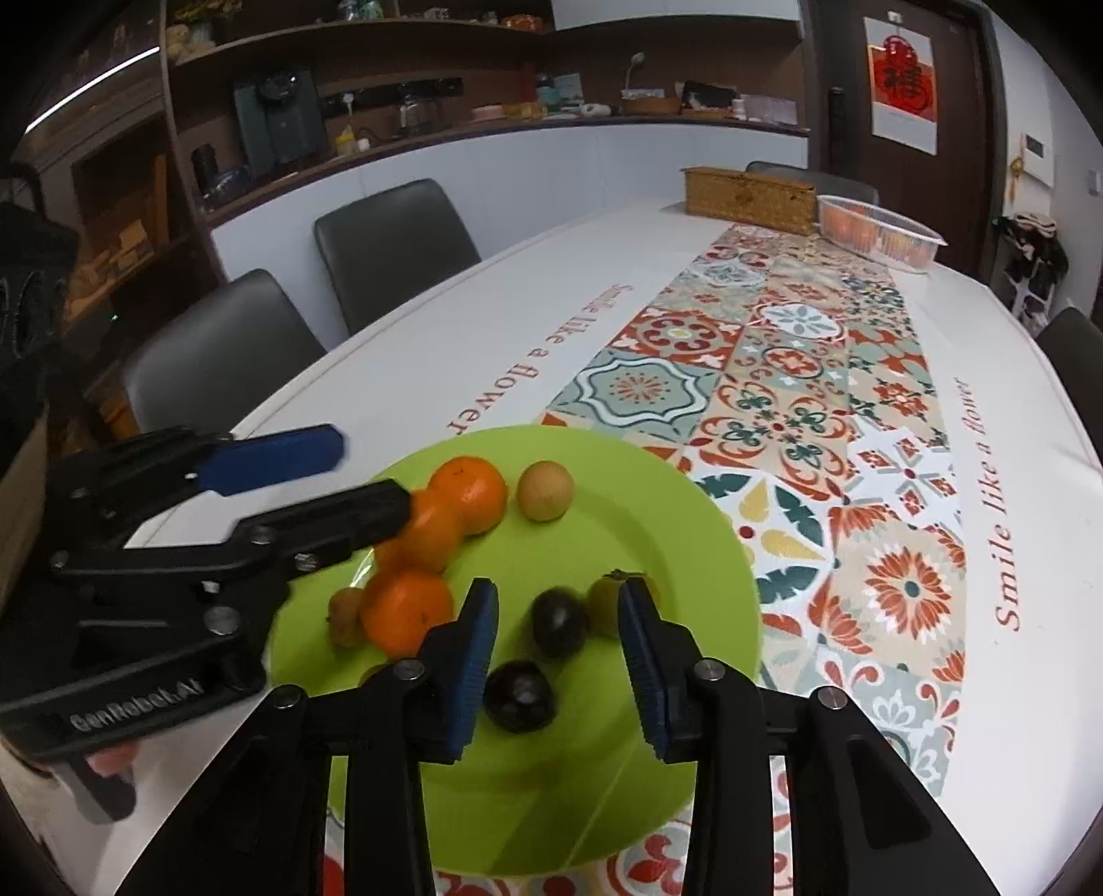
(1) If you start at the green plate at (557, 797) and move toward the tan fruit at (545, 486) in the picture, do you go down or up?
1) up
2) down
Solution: 1)
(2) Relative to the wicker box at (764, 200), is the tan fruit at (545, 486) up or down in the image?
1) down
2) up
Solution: 1)
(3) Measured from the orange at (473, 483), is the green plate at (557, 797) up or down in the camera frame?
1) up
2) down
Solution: 2)
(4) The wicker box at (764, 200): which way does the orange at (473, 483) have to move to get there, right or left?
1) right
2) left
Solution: 1)
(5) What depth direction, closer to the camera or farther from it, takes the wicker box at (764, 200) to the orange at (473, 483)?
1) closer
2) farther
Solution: 1)
